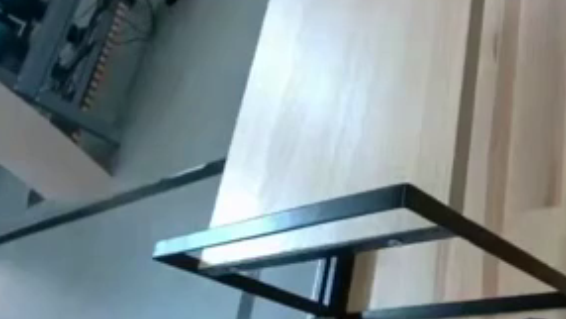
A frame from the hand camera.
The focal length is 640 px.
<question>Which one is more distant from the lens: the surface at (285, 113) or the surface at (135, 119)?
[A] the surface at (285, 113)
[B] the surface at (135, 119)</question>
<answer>[B]</answer>
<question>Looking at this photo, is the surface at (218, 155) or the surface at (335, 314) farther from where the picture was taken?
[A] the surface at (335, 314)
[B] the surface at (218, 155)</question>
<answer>[B]</answer>
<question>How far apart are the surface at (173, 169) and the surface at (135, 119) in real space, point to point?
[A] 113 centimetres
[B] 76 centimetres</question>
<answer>[B]</answer>
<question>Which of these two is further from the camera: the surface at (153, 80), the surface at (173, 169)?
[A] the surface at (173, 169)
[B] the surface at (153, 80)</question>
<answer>[B]</answer>
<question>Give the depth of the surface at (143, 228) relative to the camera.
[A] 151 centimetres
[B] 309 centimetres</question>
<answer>[B]</answer>
